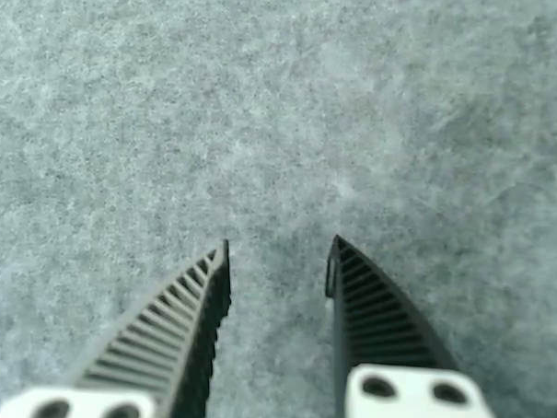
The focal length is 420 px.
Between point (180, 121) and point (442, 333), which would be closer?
point (442, 333)

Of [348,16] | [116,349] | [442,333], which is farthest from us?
[348,16]

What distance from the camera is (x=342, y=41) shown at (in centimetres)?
14.3

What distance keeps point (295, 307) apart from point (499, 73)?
0.098 metres

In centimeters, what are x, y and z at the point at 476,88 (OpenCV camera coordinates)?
(6.3, -3.8, 13.5)

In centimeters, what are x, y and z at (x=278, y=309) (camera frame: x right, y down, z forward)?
(0.0, 3.1, 12.9)

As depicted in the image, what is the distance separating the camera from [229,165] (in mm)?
139

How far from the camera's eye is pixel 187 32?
0.502 feet

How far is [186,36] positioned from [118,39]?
28 mm

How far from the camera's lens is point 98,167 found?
5.81 inches

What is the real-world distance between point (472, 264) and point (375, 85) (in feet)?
0.209

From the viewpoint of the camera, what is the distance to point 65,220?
0.478 ft

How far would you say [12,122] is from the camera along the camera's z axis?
159 mm

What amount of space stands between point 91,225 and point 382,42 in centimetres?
11.7

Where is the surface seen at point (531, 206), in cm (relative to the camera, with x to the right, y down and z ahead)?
(7.5, -0.1, 12.8)

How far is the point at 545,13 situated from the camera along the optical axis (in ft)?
0.448

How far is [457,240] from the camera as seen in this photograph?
0.128 metres

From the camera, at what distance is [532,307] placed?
124mm

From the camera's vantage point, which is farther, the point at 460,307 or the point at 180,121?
the point at 180,121

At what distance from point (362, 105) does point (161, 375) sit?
100mm

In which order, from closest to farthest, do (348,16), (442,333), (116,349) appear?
(116,349) < (442,333) < (348,16)

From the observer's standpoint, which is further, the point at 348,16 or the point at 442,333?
the point at 348,16

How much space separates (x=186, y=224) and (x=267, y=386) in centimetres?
5.6
